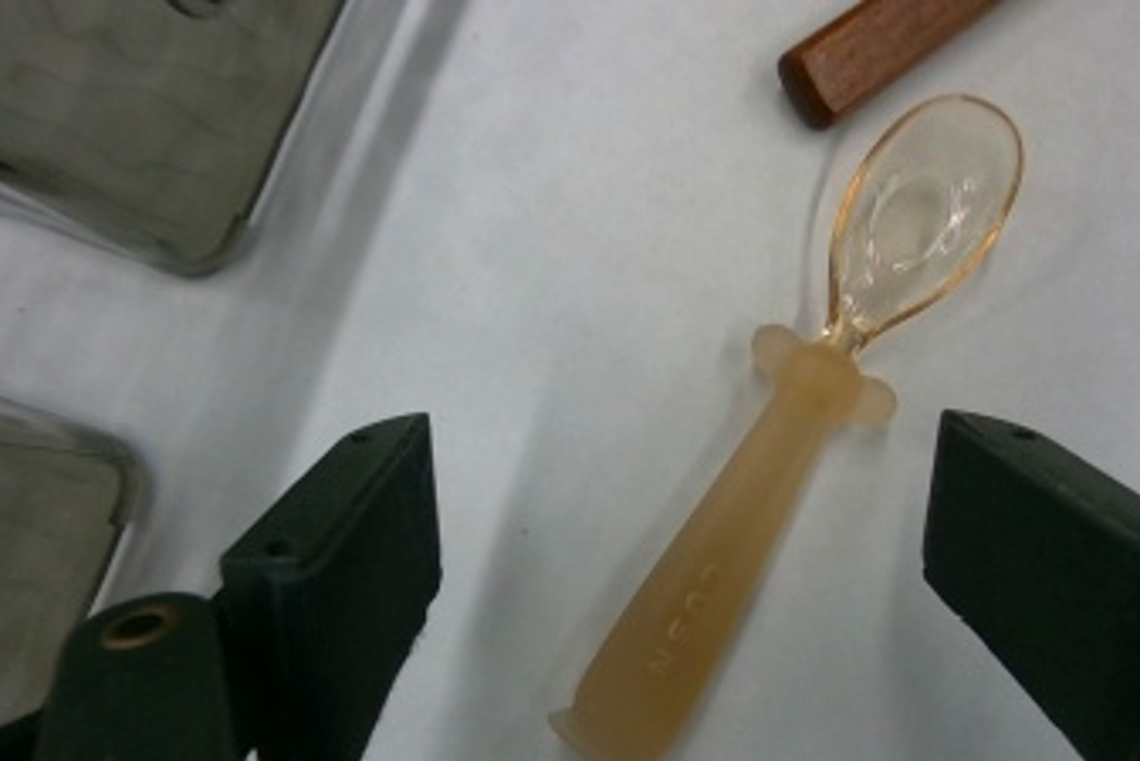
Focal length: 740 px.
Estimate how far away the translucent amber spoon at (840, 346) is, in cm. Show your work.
Real size ≈ 14.5 cm
Edge pixels: (590, 756), (989, 104)
Size in pixels = sqrt((989 - 590)^2 + (756 - 104)^2) = 764 px
Depth = focal length * real size / size in pixels = 740 * 14.5 / 764 = 14.0 cm
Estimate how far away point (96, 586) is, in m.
0.129
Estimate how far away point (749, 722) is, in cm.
12.9
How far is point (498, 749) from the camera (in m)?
0.129
